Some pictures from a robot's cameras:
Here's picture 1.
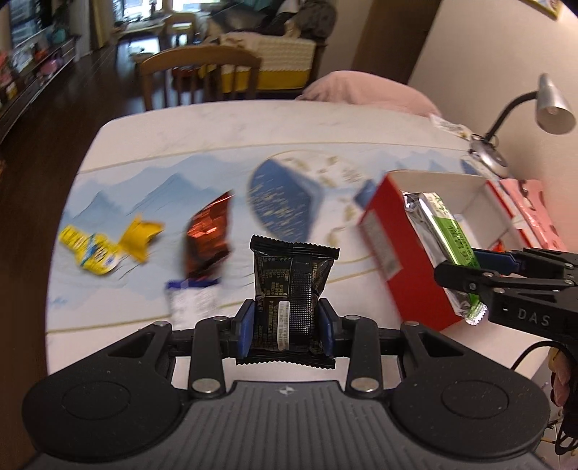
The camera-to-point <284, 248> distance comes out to 159 mm.
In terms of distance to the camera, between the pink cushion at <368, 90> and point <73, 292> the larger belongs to the pink cushion at <368, 90>.
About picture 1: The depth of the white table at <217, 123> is 508 mm.
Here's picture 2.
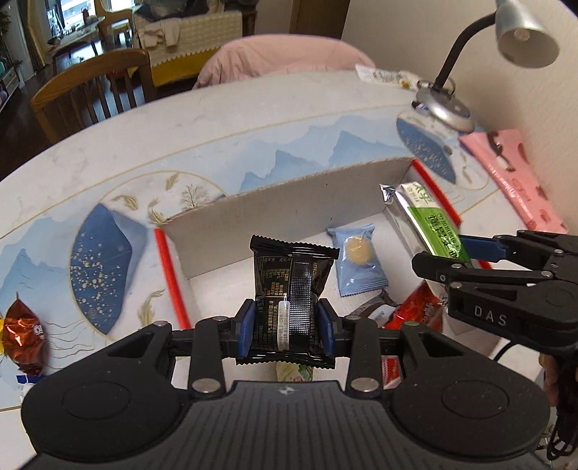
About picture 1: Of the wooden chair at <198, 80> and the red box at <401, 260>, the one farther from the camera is the wooden chair.
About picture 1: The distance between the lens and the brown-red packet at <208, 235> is 282 mm.
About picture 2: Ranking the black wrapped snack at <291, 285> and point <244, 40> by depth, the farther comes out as point <244, 40>.
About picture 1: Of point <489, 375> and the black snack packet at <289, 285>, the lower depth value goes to point <489, 375>.
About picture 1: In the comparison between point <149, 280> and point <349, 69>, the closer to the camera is point <149, 280>.
